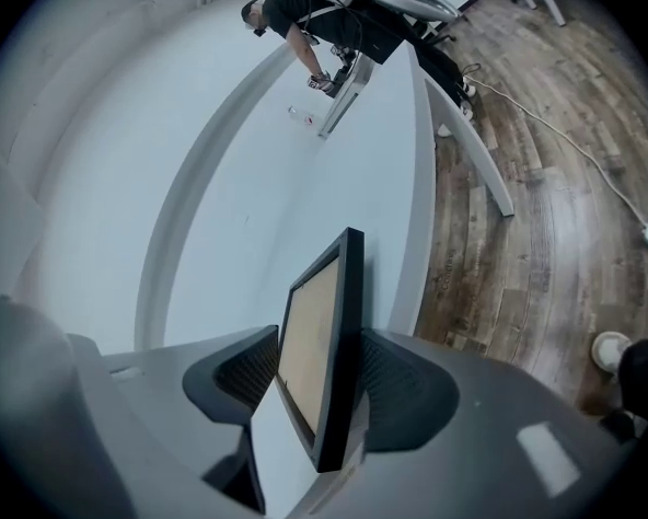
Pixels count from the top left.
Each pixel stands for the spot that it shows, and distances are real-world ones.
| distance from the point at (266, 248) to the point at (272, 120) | 95 cm |
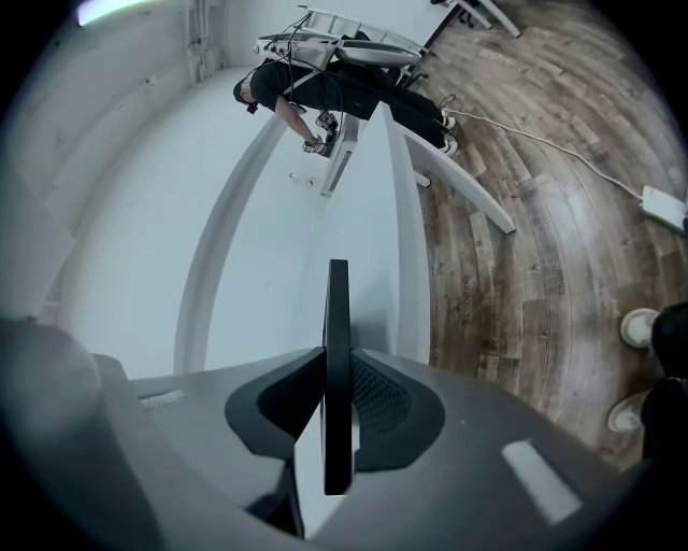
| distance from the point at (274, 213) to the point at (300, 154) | 72 cm |
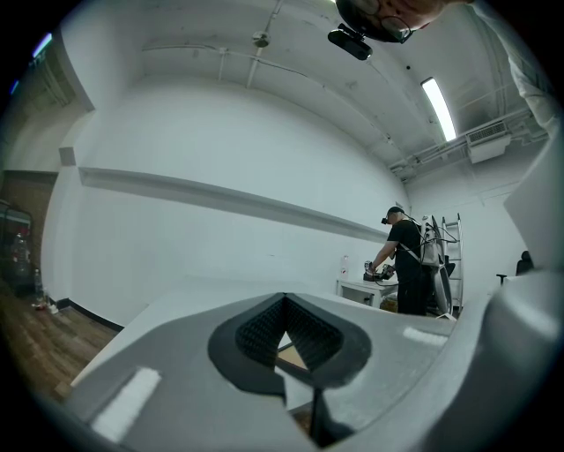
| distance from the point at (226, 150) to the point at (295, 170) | 68 cm |
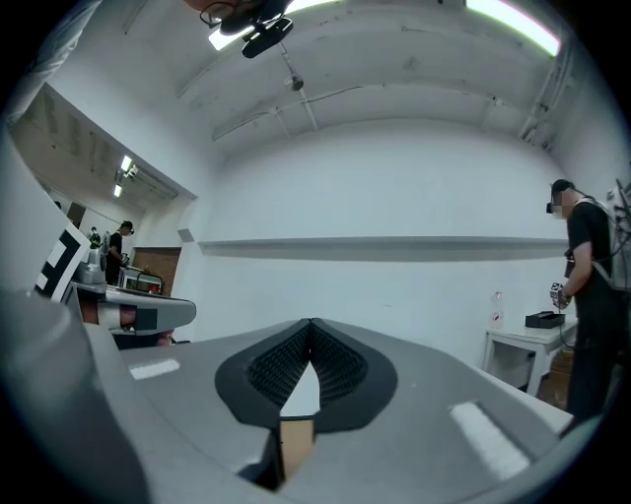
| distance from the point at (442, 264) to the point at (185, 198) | 402 cm |
